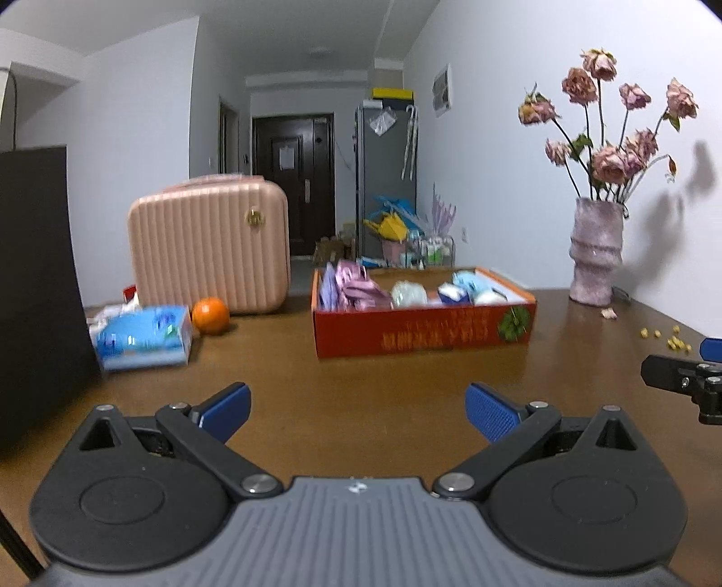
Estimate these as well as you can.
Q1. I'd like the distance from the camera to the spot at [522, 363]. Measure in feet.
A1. 1.4

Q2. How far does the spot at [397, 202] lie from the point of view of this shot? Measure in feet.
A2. 8.9

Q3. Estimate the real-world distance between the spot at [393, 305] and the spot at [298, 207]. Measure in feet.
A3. 14.8

